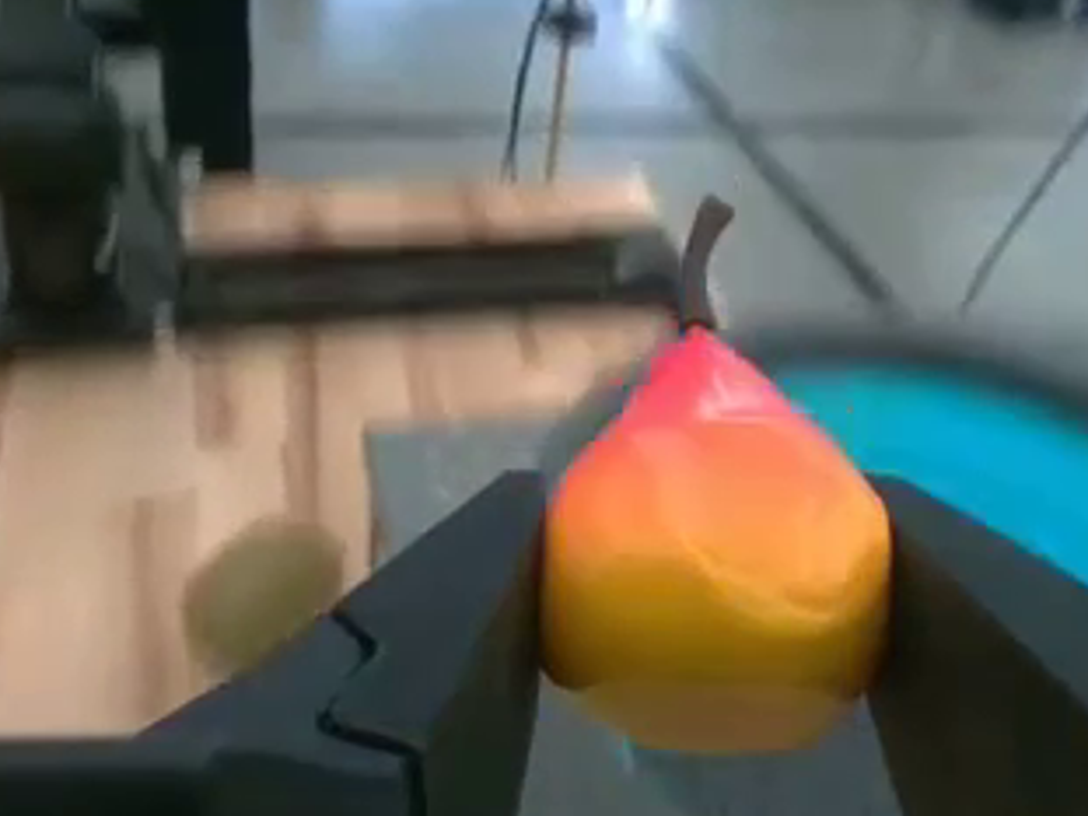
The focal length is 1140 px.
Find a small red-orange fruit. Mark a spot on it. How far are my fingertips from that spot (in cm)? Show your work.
Where the fingertips would meet: at (721, 516), depth ≈ 10.9 cm
Small red-orange fruit: at (715, 558), depth ≈ 8.9 cm
Ahead = object depth - fingertip depth = 8.9 - 10.9 = -2.0 cm
Right of the fingertips ≈ -0.2 cm
Down from the fingertips ≈ 0.0 cm
Distance = sqrt(ahead^2 + right^2 + down^2) = sqrt((-2.0)^2 + (-0.2)^2 + 0.0^2) = 2.0 cm
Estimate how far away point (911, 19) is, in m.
4.153
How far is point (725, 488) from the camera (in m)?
0.093
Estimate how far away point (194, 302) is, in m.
0.655
